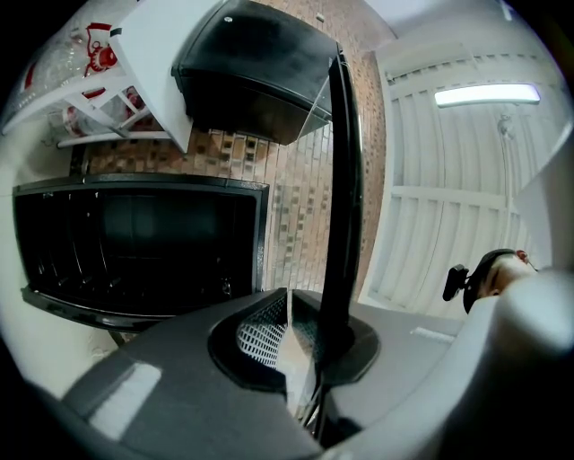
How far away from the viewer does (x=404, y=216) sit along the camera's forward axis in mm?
1401

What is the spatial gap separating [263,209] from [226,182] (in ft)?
0.370

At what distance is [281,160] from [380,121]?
4.530 ft

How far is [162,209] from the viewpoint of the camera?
0.432 meters

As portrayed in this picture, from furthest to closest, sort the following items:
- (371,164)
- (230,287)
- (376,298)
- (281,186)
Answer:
(376,298)
(371,164)
(281,186)
(230,287)

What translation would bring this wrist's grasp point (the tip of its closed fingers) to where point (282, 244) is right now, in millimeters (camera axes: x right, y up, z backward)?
(-48, -56, -704)

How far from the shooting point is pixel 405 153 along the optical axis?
1.331 metres

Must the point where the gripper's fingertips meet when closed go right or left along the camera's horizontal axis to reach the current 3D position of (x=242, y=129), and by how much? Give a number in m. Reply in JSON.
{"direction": "left", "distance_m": 0.212}

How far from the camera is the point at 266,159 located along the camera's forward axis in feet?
2.190

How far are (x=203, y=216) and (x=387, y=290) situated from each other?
2.210 meters

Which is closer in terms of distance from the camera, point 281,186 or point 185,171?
point 185,171

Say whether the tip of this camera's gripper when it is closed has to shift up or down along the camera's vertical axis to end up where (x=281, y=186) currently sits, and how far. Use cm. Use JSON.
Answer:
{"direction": "up", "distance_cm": 28.0}

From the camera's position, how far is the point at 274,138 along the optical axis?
1.919ft

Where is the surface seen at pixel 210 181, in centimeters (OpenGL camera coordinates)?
(-17.6, 10.1, -27.2)

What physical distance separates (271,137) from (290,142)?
0.096 meters

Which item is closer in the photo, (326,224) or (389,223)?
(326,224)

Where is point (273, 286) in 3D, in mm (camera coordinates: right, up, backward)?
(-97, -391, -847)

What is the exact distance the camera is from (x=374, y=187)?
1.170m

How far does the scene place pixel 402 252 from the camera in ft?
4.603

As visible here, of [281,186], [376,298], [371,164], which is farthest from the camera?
[376,298]

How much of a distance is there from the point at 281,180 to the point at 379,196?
1.124 meters

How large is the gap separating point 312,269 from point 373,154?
121.4cm

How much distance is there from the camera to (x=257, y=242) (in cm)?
35.8

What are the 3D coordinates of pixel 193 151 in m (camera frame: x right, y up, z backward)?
(-0.440, 0.349, -0.501)

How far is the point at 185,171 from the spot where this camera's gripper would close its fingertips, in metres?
0.695

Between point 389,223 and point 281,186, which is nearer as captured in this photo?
point 281,186

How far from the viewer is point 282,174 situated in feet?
2.384
